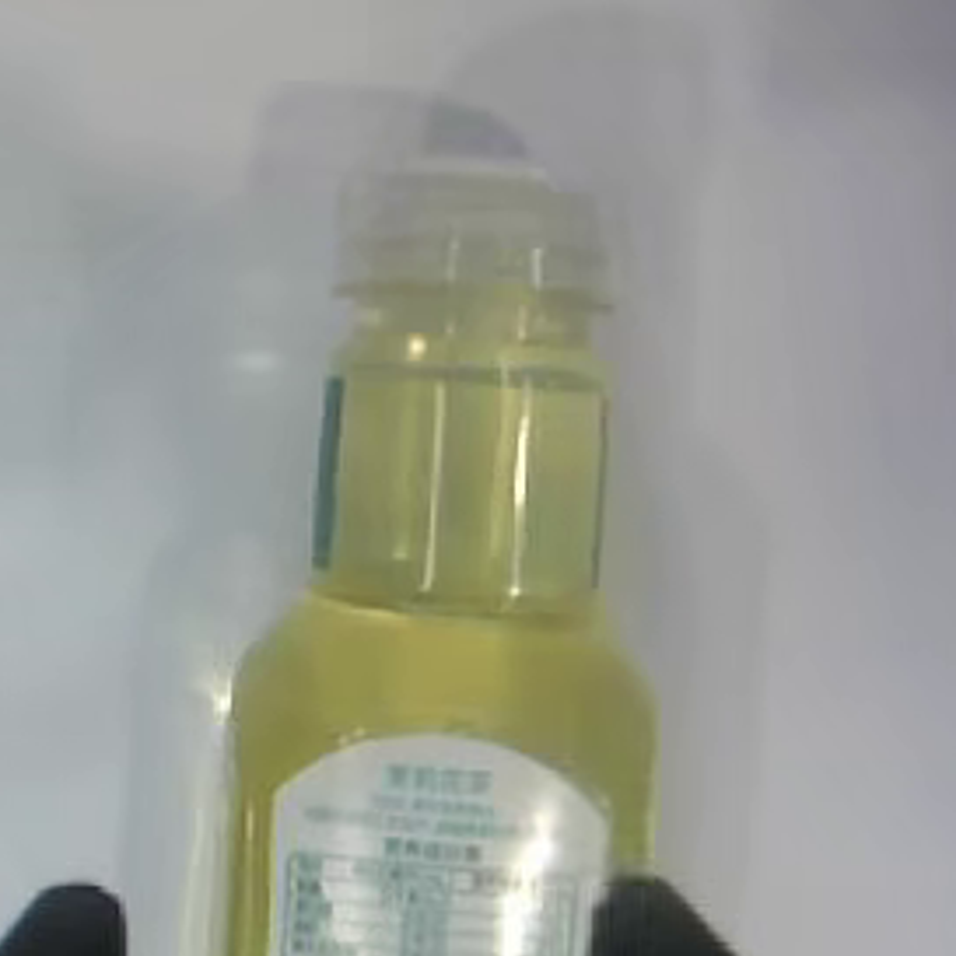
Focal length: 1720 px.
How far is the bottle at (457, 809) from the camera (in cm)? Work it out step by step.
Physical span ≈ 5.6 cm
Opposite edges: (234, 797), (650, 820)
Span in the image = √((650 − 234)² + (820 − 797)²) = 417 px
Distance = focal length × physical span / span in the image = 1720 × 5.6 / 417 = 23.1 cm
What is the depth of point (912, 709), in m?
0.277
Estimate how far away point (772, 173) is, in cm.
27.1
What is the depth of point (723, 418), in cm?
27.5
